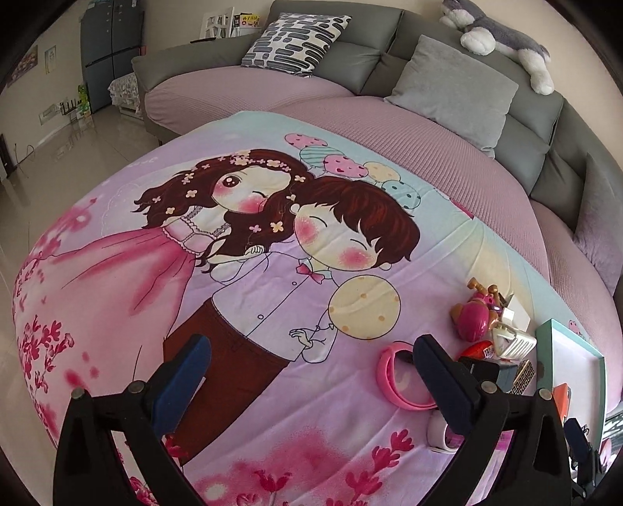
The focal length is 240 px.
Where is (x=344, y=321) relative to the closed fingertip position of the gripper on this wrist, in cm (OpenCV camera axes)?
(2.8, 0.9, 6.0)

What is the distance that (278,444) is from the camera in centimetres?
12.8

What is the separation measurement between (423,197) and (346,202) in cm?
13.2

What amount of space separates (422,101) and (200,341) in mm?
817

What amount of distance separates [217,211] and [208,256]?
0.058 meters

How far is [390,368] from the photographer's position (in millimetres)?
158

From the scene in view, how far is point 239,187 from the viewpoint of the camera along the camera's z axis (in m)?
0.250

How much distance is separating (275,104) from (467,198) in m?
0.504

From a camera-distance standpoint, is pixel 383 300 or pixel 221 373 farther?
pixel 383 300

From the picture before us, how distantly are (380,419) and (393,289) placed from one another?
0.117 m

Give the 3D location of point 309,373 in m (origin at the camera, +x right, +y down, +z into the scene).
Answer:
(-0.001, 0.076, 0.161)

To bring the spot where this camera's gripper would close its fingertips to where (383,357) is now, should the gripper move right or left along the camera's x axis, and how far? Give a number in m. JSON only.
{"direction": "right", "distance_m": 0.055}

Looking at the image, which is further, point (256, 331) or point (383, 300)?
point (383, 300)

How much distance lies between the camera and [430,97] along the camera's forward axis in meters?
0.532

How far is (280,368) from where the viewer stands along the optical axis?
0.525 ft

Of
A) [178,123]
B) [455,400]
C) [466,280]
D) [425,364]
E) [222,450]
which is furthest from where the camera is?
[178,123]

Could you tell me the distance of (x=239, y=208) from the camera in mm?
237

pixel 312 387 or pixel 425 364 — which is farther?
pixel 312 387

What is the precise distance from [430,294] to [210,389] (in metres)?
0.210

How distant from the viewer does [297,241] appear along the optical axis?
22.8 cm

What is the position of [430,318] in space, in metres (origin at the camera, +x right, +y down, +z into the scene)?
(0.112, 0.047, 0.200)

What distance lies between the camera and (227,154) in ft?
0.927

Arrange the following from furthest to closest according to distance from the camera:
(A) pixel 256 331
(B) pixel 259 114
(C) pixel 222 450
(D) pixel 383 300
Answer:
(B) pixel 259 114 → (D) pixel 383 300 → (A) pixel 256 331 → (C) pixel 222 450

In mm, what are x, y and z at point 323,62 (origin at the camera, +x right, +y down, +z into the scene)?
(56, -859, 724)

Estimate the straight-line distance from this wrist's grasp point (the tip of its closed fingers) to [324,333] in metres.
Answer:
0.054

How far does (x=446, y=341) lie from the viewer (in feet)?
0.621

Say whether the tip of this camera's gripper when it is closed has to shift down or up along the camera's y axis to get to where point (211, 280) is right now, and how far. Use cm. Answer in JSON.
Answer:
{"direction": "up", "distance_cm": 2.5}
